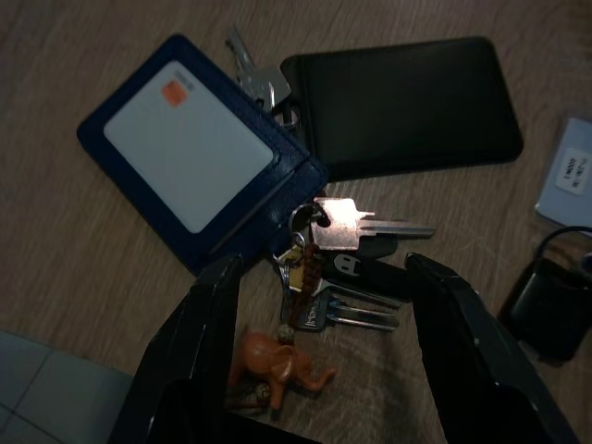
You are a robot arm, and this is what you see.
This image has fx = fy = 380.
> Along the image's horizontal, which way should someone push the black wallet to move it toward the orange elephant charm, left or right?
left
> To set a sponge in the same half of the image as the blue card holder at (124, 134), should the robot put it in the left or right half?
left
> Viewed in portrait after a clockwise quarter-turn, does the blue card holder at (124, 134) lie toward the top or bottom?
top
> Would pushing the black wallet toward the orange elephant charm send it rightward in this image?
no
